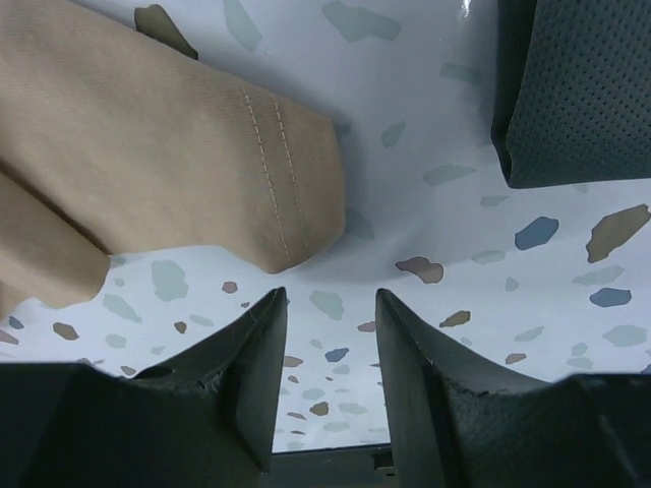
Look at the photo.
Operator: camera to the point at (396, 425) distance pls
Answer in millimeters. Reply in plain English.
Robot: Relative to the camera, the point at (396, 425) sits at a depth of 102 mm.
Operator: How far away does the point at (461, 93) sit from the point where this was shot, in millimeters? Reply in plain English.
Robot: In camera coordinates, the point at (461, 93) has a depth of 104 mm.
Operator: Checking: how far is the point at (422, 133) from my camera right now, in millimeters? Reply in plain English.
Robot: Measured from the camera, the point at (422, 133) is 113 mm away.
